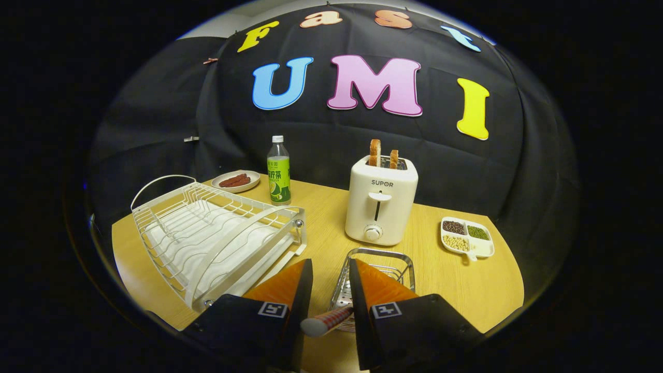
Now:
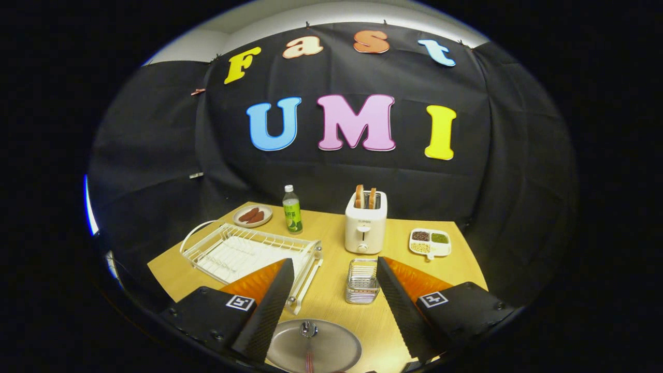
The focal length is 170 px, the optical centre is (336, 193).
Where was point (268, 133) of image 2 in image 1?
[271, 92]
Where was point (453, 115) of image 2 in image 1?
[486, 93]
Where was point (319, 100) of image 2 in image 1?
[333, 59]
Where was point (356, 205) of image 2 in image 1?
[370, 162]
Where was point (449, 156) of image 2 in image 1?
[484, 136]
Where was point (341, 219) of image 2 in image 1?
[344, 195]
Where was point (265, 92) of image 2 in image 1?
[276, 55]
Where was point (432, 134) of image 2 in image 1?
[465, 108]
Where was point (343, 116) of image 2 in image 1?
[360, 75]
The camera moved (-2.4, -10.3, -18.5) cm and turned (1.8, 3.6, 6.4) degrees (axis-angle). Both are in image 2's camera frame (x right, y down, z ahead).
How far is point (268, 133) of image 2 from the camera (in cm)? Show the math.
Match in image 1: (271, 92)
Lens distortion: too large to triangulate
Depth ≈ 74.9 cm
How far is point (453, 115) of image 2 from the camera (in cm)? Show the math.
Match in image 1: (486, 93)
Lens distortion: too large to triangulate
Depth ≈ 57.3 cm
